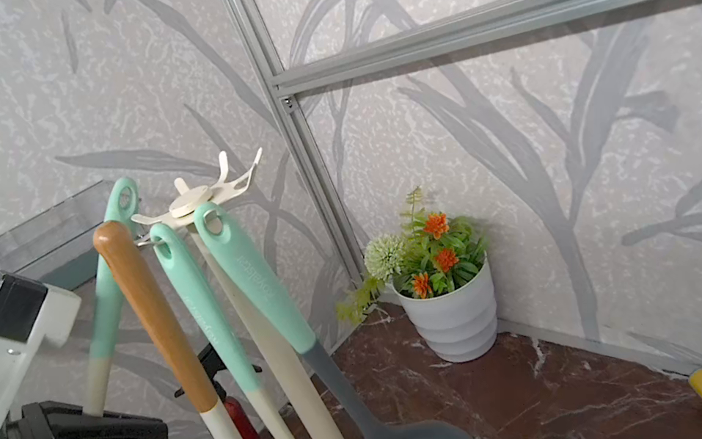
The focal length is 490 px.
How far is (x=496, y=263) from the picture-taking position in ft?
2.30

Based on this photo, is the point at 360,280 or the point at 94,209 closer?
the point at 94,209

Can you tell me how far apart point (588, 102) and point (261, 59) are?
18.73 inches

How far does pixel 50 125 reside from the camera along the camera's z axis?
1.943ft

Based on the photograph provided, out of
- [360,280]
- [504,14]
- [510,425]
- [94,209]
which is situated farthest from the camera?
[360,280]

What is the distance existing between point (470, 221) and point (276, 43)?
0.39 m

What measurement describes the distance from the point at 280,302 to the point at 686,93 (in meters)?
0.40

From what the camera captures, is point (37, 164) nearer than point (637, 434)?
No

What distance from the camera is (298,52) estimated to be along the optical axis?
74.0 centimetres

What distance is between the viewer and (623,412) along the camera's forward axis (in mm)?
542

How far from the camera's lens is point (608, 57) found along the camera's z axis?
473 millimetres

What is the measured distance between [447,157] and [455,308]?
0.18m

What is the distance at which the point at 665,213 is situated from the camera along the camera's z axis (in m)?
0.52

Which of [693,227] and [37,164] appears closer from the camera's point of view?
[693,227]

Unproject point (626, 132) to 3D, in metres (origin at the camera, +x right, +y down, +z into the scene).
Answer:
(0.265, -0.080, 0.499)

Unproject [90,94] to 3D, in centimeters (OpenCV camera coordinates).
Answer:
(-34.5, -15.4, 62.2)

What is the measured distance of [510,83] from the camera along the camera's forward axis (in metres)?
0.55

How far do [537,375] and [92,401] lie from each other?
1.648ft

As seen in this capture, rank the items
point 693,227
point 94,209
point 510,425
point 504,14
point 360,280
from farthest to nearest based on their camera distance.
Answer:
point 360,280, point 94,209, point 510,425, point 693,227, point 504,14

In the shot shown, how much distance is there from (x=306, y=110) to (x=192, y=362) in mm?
558

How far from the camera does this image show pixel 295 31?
0.72 meters

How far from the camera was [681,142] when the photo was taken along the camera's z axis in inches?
18.64

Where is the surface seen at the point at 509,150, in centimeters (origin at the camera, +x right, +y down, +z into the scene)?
(18.3, -7.6, 59.5)
